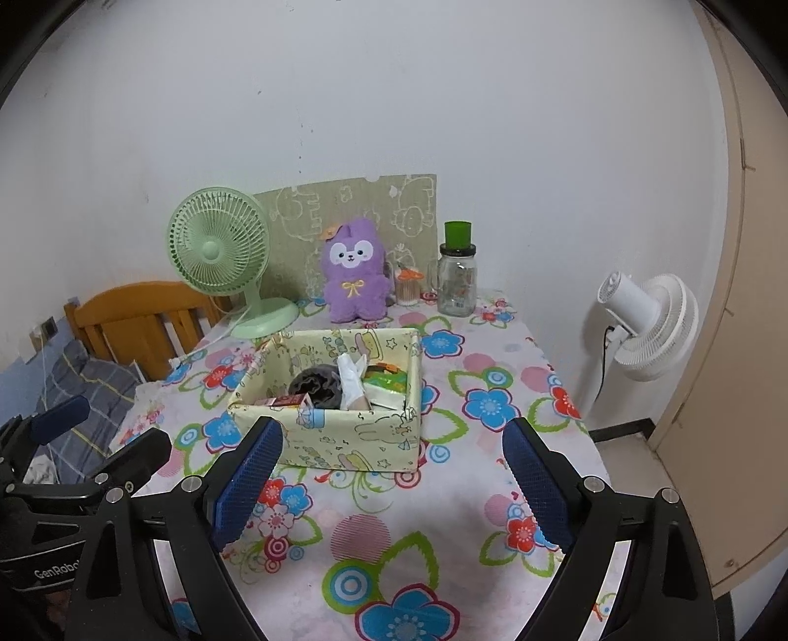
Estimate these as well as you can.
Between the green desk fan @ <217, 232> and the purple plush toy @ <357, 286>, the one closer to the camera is the green desk fan.
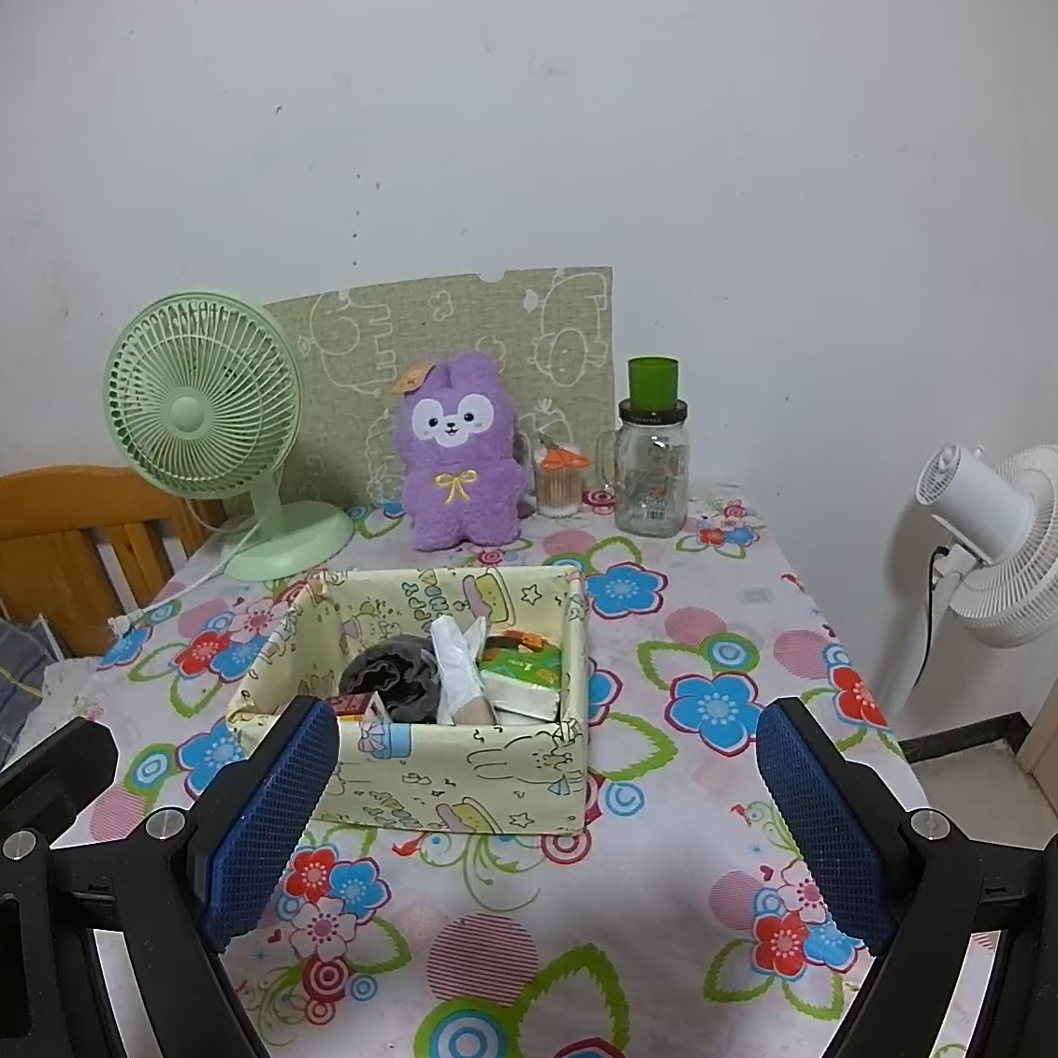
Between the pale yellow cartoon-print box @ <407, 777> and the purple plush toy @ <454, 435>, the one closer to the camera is the pale yellow cartoon-print box.
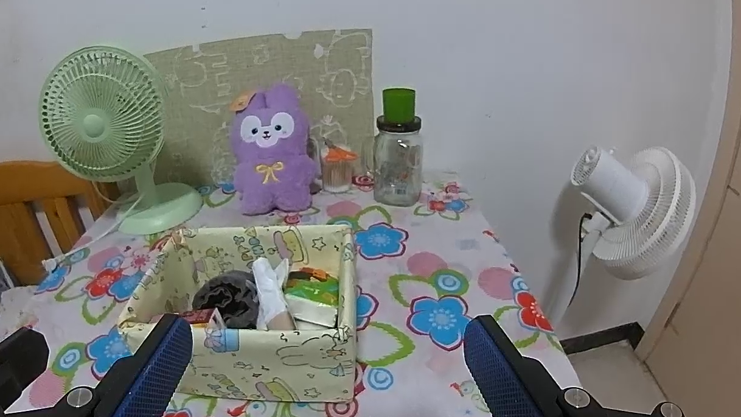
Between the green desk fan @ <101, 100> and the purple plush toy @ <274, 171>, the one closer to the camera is the green desk fan.
